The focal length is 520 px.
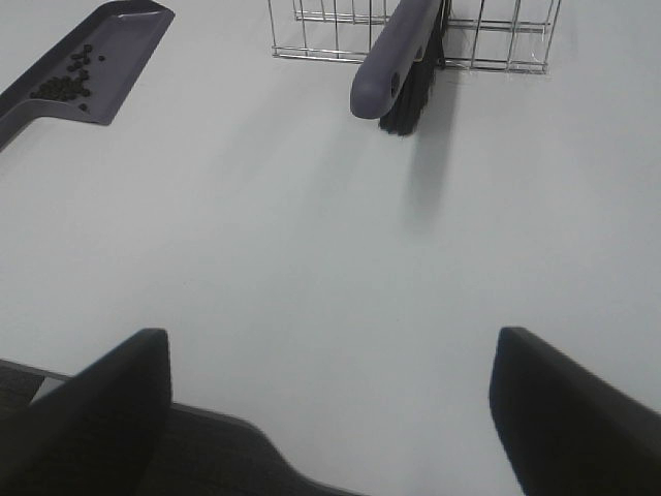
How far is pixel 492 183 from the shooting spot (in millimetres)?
447

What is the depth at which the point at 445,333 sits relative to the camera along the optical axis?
0.363 m

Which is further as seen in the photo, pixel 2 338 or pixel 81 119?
pixel 81 119

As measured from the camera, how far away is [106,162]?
0.496 metres

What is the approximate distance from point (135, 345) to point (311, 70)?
50.7 centimetres

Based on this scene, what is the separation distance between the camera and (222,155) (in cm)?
49.2

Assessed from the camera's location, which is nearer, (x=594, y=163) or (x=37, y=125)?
(x=594, y=163)

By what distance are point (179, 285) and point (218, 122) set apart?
0.635ft

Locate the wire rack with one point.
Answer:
(320, 31)

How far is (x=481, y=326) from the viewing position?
365 millimetres

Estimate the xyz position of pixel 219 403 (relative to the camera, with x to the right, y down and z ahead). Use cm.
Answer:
(-7.4, 11.5, 34.5)

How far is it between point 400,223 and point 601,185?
6.81 inches

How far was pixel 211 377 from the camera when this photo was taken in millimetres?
356

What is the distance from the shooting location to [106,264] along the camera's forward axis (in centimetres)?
42.2

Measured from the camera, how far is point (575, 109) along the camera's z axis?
49.9 centimetres

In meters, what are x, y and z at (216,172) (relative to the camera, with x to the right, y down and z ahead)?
(-0.106, -0.054, 0.478)

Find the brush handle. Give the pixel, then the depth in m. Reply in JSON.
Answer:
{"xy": [387, 57], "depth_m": 0.338}

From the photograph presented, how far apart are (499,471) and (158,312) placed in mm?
256

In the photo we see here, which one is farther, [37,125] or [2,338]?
[37,125]
